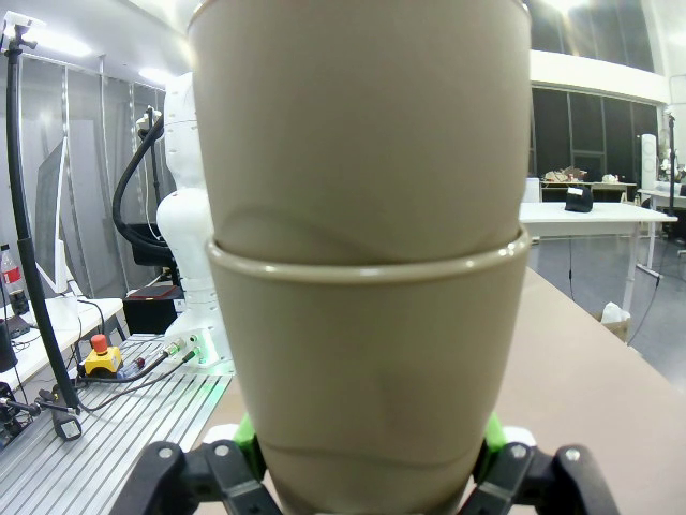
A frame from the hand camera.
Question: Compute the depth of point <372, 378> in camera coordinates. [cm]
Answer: 7.2 centimeters

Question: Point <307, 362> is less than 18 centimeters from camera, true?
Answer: yes

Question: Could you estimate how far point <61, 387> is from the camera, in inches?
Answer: 18.5 inches

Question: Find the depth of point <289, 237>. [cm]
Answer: 6.5 centimeters

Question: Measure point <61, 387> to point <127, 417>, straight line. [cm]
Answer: 18.8 centimeters

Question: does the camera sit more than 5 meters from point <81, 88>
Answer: no

